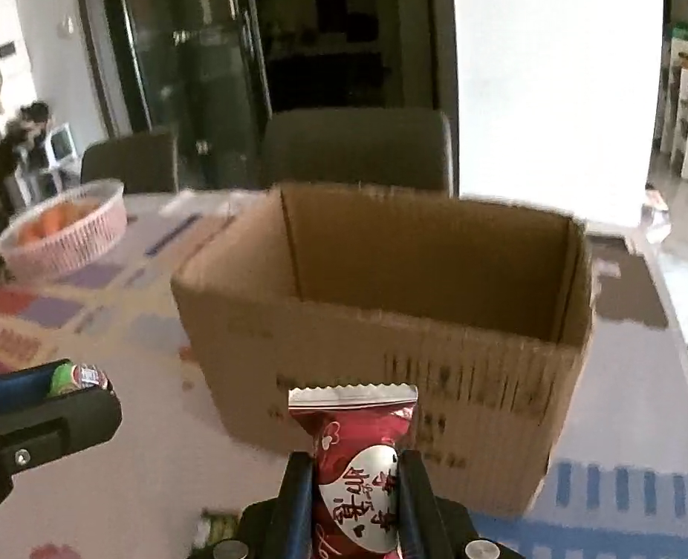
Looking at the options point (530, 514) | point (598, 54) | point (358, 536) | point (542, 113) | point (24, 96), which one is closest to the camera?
point (358, 536)

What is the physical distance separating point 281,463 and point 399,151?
621mm

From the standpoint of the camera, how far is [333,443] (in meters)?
0.106

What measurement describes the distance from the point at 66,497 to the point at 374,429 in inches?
13.37

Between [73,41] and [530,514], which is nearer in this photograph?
[530,514]

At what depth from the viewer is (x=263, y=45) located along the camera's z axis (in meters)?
1.591

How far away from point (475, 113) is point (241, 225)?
3.854ft

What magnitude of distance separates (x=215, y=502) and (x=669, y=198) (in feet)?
10.415

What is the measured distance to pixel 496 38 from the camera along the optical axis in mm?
1143

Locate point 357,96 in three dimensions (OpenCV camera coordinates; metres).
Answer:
(0.051, -0.735, 1.733)

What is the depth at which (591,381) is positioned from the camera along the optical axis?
350 millimetres

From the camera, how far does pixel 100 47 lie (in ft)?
5.507

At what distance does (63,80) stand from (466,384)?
2388 mm

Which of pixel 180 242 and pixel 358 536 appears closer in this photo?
pixel 358 536

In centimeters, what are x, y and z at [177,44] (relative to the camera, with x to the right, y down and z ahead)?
(-69.7, -101.3, 166.9)

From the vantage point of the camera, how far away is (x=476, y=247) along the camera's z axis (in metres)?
0.326

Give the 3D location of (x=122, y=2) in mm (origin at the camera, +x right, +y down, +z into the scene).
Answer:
(-964, -1261, 1585)

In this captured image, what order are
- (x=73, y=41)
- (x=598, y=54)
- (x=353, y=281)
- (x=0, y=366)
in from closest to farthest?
(x=353, y=281) → (x=0, y=366) → (x=598, y=54) → (x=73, y=41)

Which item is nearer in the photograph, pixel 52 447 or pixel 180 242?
pixel 52 447

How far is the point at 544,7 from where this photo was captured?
103.6 centimetres

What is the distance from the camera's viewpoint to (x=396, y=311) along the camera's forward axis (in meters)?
0.389

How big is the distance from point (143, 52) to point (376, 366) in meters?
2.077

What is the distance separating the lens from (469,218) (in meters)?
0.317
